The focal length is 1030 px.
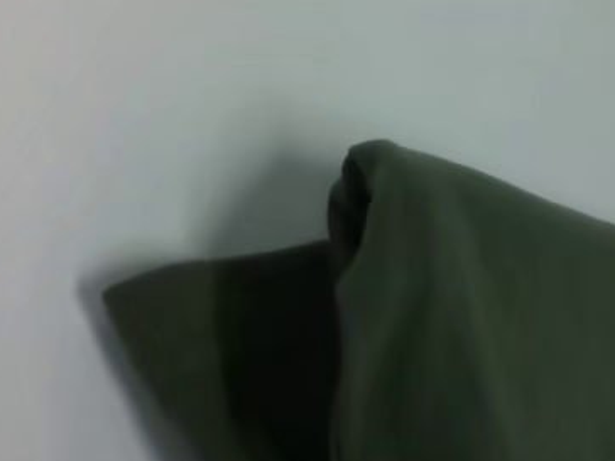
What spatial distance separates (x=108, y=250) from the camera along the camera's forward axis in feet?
0.618

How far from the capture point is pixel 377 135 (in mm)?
232

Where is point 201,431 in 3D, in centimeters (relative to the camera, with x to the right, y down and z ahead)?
(-1.9, 3.7, 18.7)

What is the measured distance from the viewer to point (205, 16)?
0.701 ft

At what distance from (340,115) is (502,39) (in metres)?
0.060

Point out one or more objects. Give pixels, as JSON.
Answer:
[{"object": "shirt", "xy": [583, 436]}]

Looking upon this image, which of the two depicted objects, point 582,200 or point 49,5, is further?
point 582,200

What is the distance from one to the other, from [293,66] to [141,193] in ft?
0.161

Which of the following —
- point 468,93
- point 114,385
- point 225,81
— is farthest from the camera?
point 468,93

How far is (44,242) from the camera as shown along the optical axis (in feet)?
0.596

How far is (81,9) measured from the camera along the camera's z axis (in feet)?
0.648

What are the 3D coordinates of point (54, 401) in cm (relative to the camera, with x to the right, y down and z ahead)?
(-4.3, 2.9, 17.6)

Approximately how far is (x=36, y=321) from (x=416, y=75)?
111 mm

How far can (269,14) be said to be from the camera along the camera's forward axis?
224mm

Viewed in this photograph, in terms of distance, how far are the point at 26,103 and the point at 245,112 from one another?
0.046m

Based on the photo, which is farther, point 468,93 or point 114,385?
point 468,93

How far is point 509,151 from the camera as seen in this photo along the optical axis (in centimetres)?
25.6

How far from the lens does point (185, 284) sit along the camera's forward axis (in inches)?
7.51
